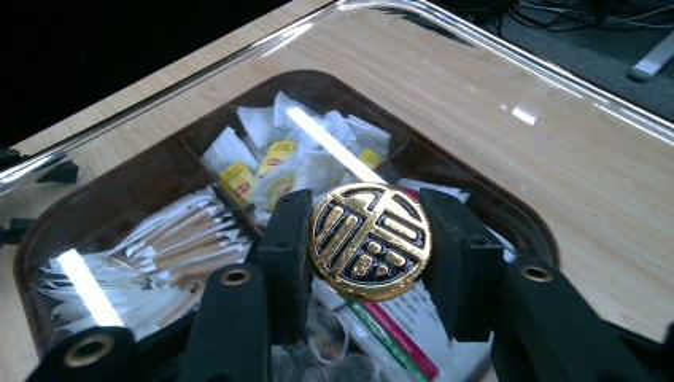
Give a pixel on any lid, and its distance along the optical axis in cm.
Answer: (557, 120), 32.6 cm
